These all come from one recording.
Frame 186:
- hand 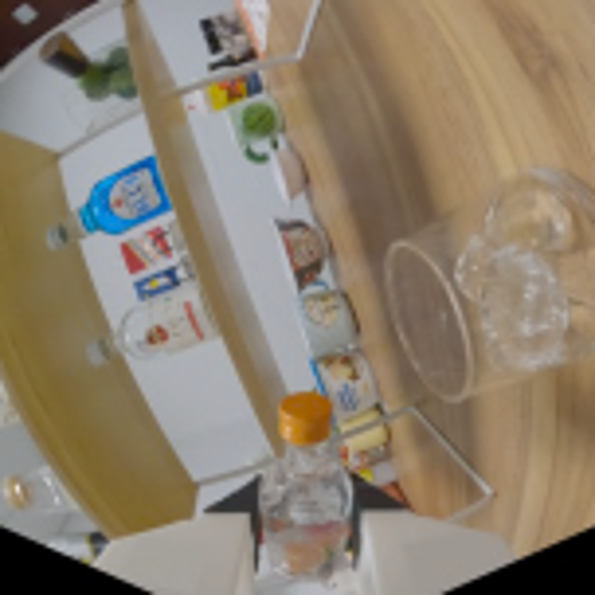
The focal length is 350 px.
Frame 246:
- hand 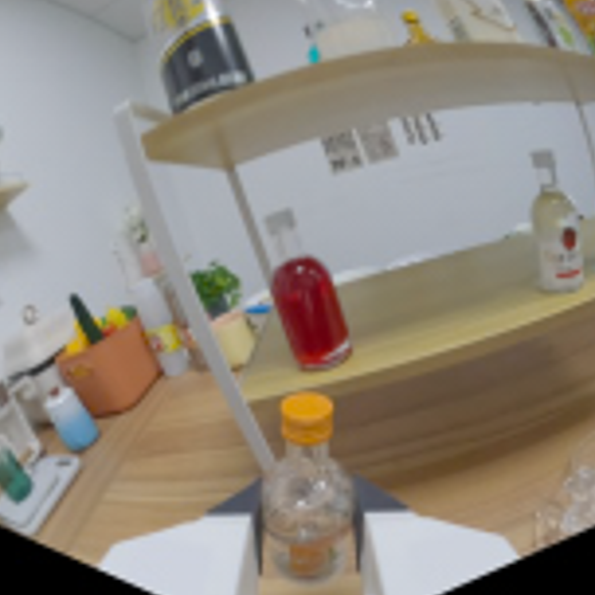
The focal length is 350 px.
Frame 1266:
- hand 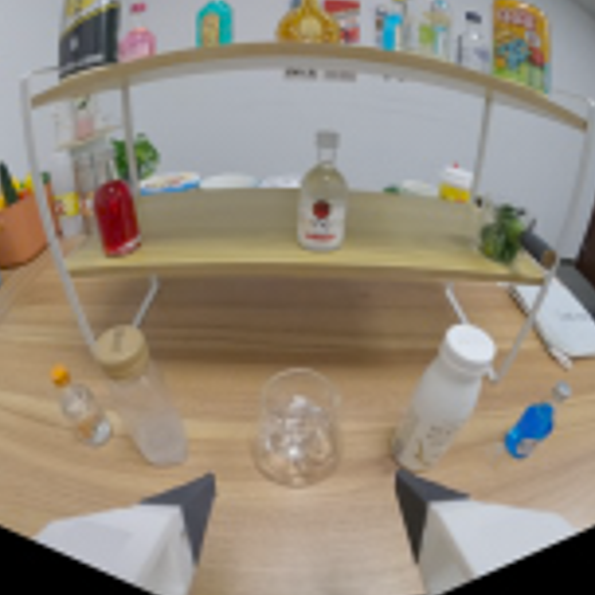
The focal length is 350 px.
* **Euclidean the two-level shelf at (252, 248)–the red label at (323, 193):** 78mm
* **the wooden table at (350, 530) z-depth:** 238mm
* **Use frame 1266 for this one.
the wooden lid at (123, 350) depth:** 205mm
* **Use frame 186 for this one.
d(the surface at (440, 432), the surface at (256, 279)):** 1738mm
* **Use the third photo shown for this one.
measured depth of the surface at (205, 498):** 109mm
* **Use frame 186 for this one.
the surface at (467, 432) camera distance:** 278mm
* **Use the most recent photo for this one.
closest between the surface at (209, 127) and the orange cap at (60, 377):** The orange cap at (60, 377)
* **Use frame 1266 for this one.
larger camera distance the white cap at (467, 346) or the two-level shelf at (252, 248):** The two-level shelf
